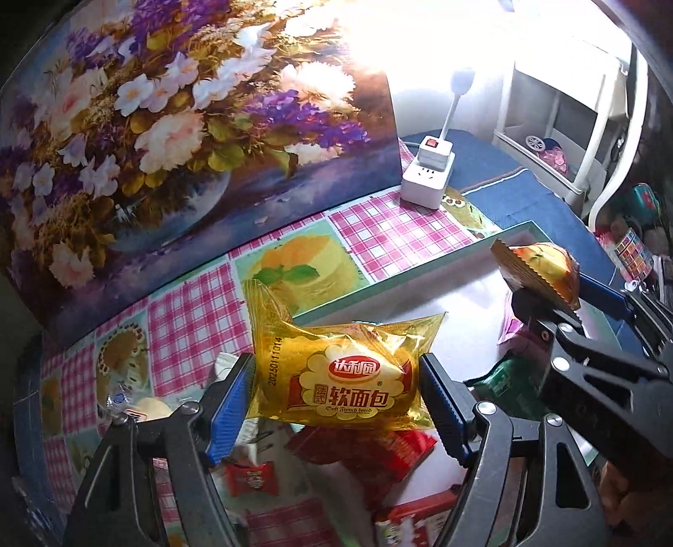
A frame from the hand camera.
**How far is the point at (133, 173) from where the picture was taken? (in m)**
0.182 metres

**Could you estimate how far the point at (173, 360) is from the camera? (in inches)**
8.6 inches

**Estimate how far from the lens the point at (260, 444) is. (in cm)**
17.3 centimetres

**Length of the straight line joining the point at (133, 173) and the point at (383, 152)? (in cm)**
28.0 centimetres

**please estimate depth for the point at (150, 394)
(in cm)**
19.9 centimetres

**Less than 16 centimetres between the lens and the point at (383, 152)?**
No

